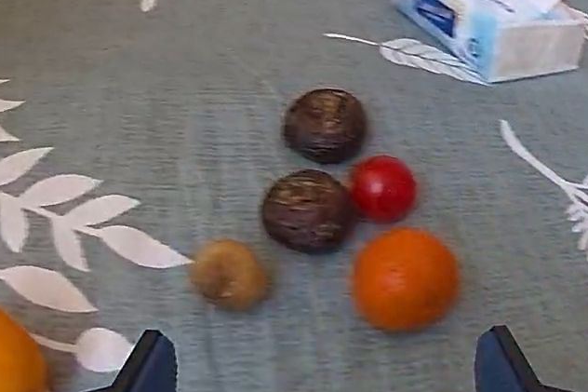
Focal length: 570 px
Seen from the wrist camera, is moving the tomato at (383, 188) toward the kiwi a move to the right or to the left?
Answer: Left.
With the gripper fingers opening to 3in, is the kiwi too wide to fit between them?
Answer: No.
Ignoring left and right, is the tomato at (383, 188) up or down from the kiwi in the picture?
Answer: Up.
